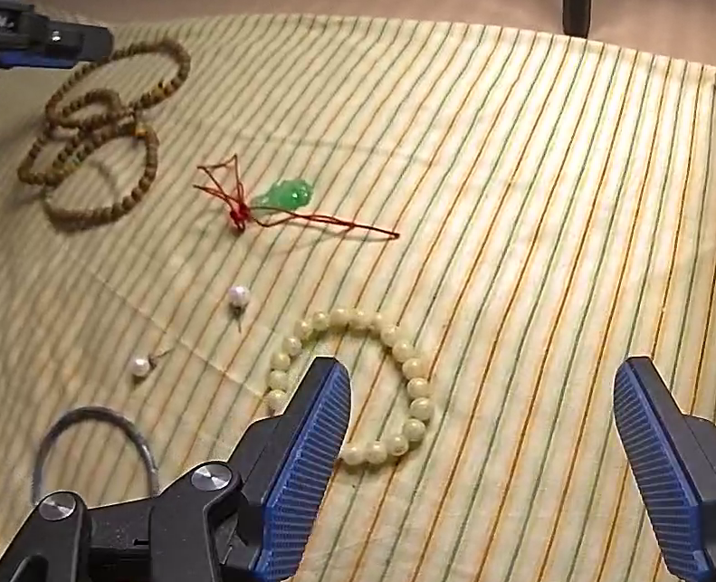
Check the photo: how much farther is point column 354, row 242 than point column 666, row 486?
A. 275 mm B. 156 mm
B.
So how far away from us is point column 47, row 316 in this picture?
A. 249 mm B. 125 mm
A.
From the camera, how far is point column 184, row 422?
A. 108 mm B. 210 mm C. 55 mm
B.
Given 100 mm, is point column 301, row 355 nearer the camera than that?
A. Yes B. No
B.
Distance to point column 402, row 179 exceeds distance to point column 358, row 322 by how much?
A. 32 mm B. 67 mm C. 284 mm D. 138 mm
A.
